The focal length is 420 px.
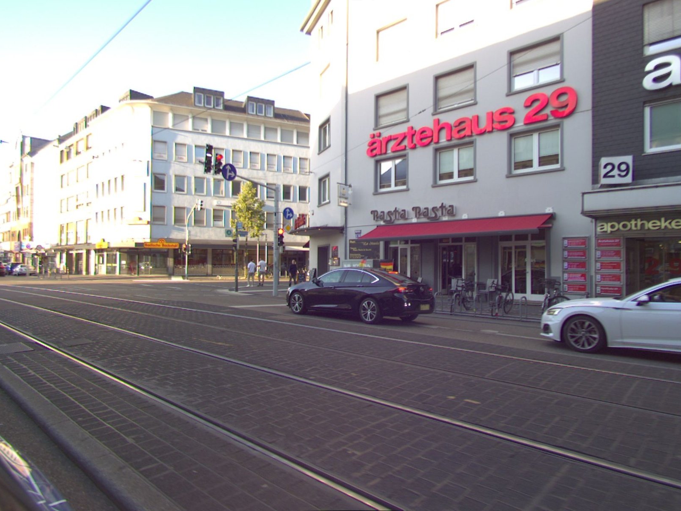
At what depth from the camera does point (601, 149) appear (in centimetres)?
1367

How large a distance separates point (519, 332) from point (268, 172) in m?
39.4

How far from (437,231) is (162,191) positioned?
3366 centimetres

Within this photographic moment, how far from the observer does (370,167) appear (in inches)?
813

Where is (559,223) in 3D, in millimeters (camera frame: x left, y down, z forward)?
(-7734, -1105, 14614)

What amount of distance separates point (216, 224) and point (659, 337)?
137 ft

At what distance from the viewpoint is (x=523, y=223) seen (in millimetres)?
14359

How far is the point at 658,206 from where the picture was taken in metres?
11.4

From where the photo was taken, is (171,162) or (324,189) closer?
(324,189)

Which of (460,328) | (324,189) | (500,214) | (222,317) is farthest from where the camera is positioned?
(324,189)

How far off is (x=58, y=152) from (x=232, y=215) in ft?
100

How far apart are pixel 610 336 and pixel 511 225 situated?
8.03 meters

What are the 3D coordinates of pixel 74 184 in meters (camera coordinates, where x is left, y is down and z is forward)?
(32.25, -8.40, 53.08)

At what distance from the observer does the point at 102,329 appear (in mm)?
9256

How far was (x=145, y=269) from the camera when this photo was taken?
47977 millimetres

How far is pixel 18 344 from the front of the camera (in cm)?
737

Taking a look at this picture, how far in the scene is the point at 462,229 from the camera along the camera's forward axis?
15.7 metres

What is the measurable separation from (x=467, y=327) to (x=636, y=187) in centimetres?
638

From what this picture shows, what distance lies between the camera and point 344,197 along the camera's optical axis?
21.3 m

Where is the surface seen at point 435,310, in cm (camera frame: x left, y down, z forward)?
(-249, 139, 1098)

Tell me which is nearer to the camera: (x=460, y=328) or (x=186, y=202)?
(x=460, y=328)

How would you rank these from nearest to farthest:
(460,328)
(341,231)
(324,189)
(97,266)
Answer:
1. (460,328)
2. (341,231)
3. (324,189)
4. (97,266)

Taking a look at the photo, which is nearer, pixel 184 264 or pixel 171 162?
pixel 171 162
